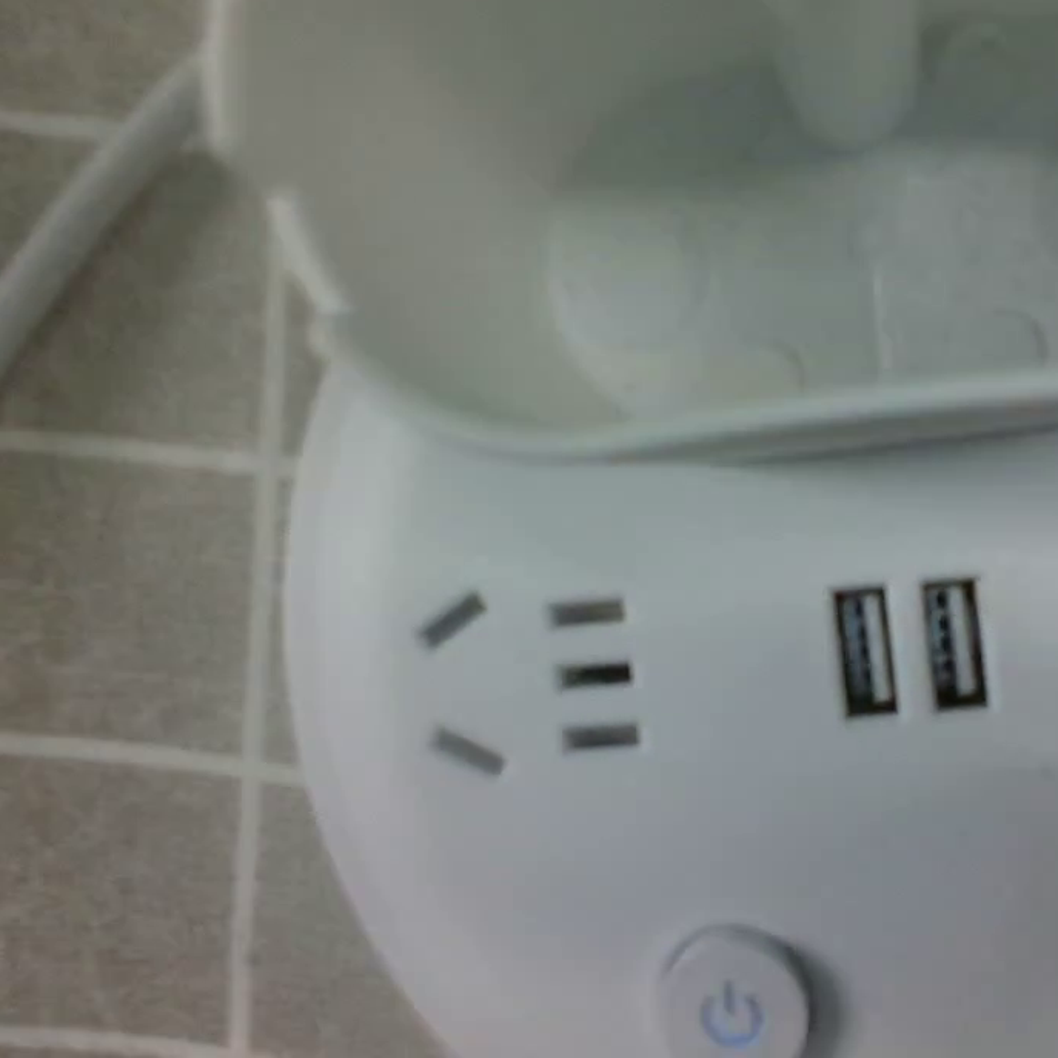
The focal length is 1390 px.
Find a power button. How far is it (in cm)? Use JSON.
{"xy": [733, 1004], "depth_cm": 13.7}
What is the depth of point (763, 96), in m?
0.138
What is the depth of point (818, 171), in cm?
13.7
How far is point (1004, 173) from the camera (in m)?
0.134
